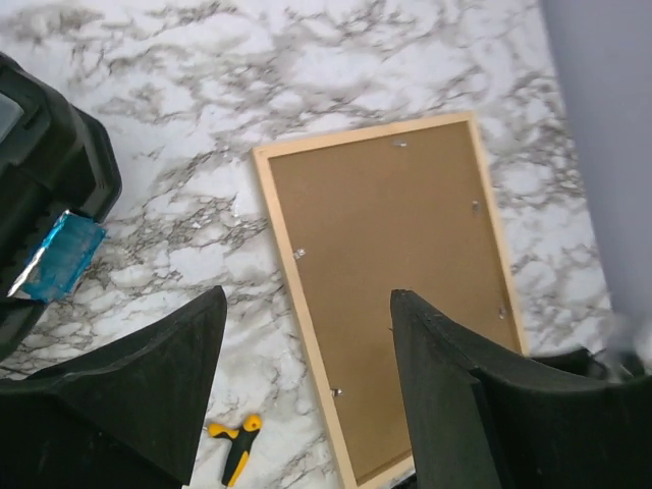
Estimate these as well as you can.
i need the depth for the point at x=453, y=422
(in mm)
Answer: 82 mm
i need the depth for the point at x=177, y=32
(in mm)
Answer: 435 mm
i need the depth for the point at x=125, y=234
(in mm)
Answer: 408 mm
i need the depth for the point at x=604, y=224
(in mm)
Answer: 701 mm
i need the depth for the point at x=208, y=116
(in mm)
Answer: 445 mm
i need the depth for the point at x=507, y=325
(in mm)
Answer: 601 mm
